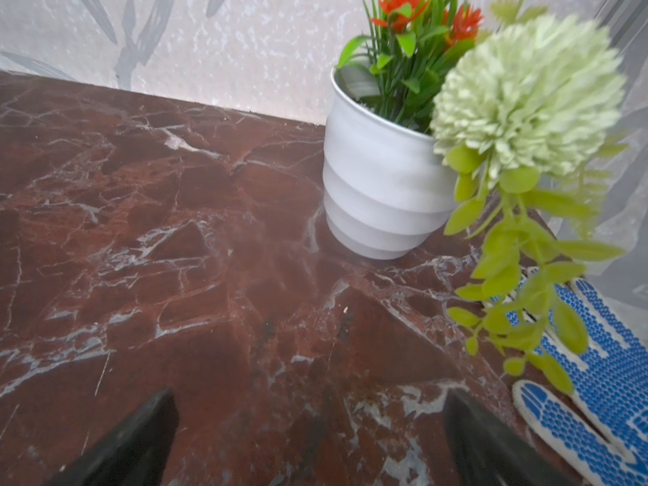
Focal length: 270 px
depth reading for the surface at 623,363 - 22 cm
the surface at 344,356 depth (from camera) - 18 cm
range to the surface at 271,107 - 41 cm
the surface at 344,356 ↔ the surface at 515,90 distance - 16 cm
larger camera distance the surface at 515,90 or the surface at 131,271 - the surface at 131,271
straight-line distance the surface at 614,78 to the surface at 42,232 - 33 cm
